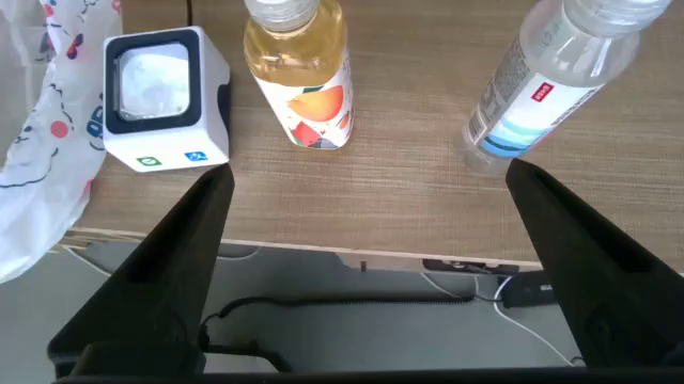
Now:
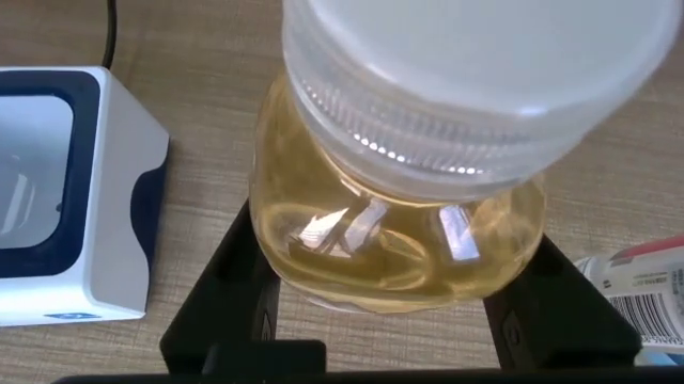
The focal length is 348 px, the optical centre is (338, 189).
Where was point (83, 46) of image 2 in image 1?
[172, 20]
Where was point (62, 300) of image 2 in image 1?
[195, 138]
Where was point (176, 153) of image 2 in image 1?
[235, 78]
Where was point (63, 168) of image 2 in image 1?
[186, 78]
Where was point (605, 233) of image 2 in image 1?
hidden
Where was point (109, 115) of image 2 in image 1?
[204, 50]
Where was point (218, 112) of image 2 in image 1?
hidden
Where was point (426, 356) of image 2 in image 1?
[381, 175]
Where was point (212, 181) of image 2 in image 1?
[256, 92]
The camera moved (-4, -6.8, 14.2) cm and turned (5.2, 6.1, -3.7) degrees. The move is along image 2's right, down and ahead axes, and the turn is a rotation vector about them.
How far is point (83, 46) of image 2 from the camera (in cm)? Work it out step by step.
Match in image 1: (172, 20)
Lens distortion: small
Corrected for the turn = (172, 20) rotated by (-5.2, -6.1, 3.7) degrees = (143, 38)
Shift in x = 143 − 83 = 60 px
Pixels from centre = 143 − 338 = -195 px
Depth = (focal length × move right − pixels from centre × move ahead) / shift = (348 × (-4) − (-195) × 14.2) / 60 = (-1392 − (-2769)) / 60 = 1377 / 60 = 22.9 cm
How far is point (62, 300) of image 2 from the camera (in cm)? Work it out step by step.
Match in image 1: (195, 138)
Lens distortion: small
Corrected for the turn = (195, 138) rotated by (-5.2, -6.1, 3.7) degrees = (154, 157)
Shift in y = 157 − 300 = -143 px
Pixels from centre = 157 − 189 = -32 px
Depth = (focal length × move down − pixels from centre × move ahead) / shift = (348 × (-6.8) − (-32) × 14.2) / (-143) = (-2366.4 − (-454.4)) / (-143) = -1912 / (-143) = 13.4 cm
